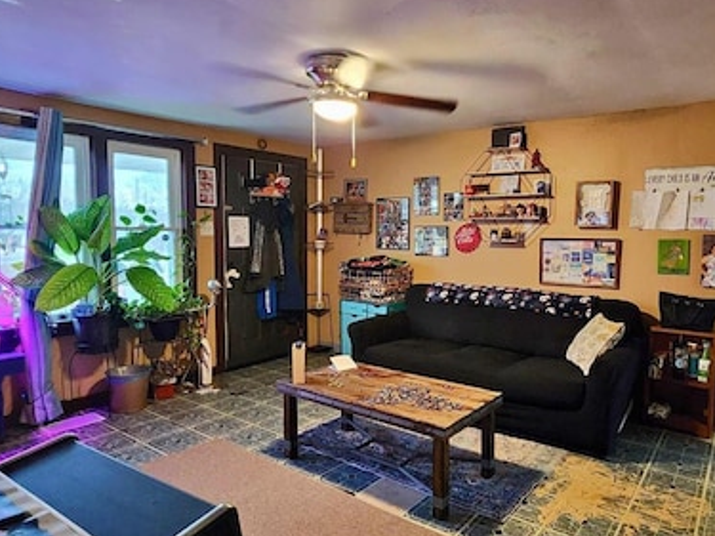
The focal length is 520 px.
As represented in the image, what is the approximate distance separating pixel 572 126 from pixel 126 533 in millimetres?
3760

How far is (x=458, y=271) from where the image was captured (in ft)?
14.9

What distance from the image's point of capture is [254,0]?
1.98 meters

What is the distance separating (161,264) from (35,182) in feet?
3.72

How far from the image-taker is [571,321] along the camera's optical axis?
3.56 m

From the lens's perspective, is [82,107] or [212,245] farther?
[212,245]

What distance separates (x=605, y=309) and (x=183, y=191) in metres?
3.48

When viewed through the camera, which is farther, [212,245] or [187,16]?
[212,245]

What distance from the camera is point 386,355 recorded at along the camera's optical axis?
12.7 feet

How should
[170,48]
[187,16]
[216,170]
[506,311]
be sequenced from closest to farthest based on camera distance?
[187,16], [170,48], [506,311], [216,170]

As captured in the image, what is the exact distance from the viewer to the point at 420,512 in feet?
8.04

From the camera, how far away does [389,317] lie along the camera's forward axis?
431 centimetres

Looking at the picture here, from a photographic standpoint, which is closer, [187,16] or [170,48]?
[187,16]

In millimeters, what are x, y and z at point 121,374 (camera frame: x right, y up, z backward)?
(-1668, -772, -3994)

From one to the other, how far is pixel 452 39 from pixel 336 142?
3121mm

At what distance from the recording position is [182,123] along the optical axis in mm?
4467

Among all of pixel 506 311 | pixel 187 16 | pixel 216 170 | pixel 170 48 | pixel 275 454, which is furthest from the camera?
pixel 216 170

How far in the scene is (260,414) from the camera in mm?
3824

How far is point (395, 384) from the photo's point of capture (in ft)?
9.77

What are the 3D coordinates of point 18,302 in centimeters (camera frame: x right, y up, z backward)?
(-217, -23, -371)

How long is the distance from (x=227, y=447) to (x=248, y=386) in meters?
1.23

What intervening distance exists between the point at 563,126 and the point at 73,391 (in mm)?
4155

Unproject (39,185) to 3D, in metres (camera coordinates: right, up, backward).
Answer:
(-1.99, 0.52, -3.61)
